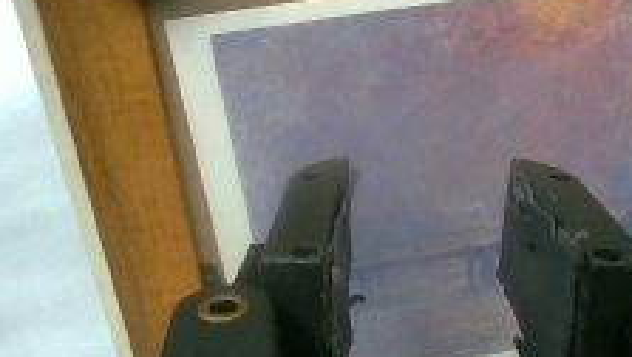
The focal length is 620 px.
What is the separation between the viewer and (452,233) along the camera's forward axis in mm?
165

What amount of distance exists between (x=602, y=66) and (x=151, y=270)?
0.419ft

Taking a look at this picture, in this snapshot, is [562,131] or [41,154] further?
[41,154]

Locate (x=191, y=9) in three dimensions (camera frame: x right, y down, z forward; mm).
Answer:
(-29, -40, 148)

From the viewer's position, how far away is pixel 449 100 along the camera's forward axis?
15.2 cm

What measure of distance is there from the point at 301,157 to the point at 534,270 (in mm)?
84

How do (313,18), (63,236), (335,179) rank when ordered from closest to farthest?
(335,179)
(313,18)
(63,236)

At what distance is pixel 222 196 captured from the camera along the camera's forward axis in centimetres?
16.4

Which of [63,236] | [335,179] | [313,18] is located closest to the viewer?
[335,179]

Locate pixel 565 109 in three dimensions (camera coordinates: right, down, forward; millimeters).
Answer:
(64, -18, 154)

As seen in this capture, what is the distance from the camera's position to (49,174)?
339 millimetres

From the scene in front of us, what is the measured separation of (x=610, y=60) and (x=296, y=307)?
11.5cm

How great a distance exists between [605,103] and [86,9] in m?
0.129

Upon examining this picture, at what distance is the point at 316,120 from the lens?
0.156 m

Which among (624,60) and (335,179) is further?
(624,60)

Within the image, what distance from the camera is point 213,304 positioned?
71 mm

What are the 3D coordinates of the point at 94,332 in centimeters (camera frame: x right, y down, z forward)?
(-9.3, 6.6, 27.1)

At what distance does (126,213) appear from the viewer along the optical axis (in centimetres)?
16.5

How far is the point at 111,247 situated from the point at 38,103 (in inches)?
9.77

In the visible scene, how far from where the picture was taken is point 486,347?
0.182m

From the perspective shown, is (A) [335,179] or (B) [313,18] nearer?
(A) [335,179]

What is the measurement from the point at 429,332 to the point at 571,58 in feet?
0.284

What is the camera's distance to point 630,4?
0.474 ft
